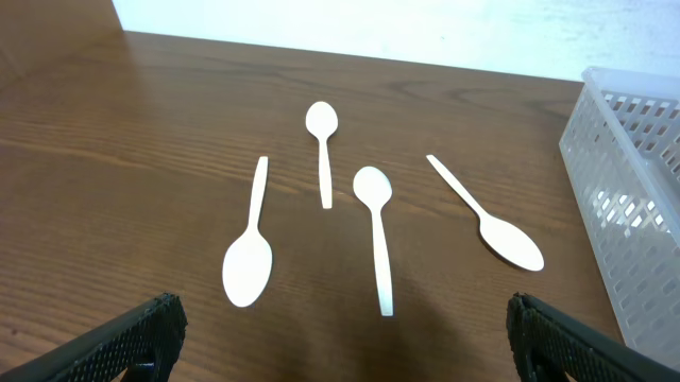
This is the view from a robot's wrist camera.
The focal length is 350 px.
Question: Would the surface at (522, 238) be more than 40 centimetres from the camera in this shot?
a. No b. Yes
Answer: a

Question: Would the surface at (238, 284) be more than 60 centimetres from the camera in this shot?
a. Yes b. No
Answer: b

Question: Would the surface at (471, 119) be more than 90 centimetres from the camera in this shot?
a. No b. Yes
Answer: a

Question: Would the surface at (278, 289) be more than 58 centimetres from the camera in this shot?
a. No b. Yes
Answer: a

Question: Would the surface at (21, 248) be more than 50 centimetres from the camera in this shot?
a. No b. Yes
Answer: a

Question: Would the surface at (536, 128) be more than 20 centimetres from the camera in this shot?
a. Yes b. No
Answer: a

